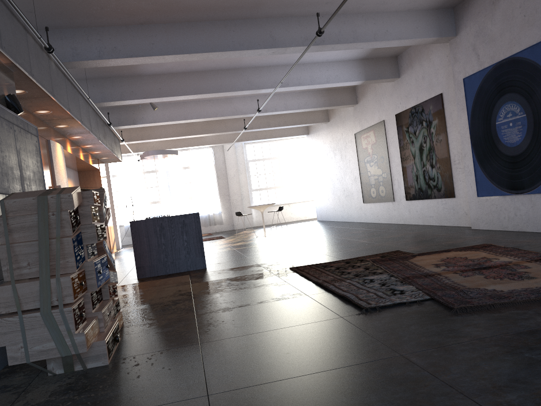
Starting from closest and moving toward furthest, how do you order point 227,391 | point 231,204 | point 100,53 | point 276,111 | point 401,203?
1. point 227,391
2. point 100,53
3. point 401,203
4. point 276,111
5. point 231,204

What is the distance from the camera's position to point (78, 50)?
311 inches

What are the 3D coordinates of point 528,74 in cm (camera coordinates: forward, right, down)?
(730, 374, -187)

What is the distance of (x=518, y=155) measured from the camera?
773 cm

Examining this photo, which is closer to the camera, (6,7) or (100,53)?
(6,7)

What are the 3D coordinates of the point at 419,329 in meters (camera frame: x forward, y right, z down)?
(3.32, 0.98, 0.84)

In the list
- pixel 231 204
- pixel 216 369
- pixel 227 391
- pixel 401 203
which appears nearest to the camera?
pixel 227 391

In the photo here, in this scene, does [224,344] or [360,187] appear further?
[360,187]

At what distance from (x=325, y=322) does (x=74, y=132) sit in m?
7.32

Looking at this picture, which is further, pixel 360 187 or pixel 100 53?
pixel 360 187

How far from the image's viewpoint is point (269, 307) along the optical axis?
4702 millimetres

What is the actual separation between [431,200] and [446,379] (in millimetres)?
9123

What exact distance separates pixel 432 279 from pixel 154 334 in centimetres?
259

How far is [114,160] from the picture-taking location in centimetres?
1450

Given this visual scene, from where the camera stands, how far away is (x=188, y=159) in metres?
22.4

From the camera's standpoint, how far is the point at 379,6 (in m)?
8.49

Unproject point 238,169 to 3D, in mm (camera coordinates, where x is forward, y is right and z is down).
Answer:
(22640, -1420, -1498)

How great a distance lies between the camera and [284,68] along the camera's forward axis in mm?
11405

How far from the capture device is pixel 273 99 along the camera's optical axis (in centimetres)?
1433

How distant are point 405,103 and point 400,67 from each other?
865 mm

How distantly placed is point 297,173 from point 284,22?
1506 cm

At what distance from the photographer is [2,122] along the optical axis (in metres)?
4.66

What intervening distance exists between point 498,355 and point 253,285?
3790mm
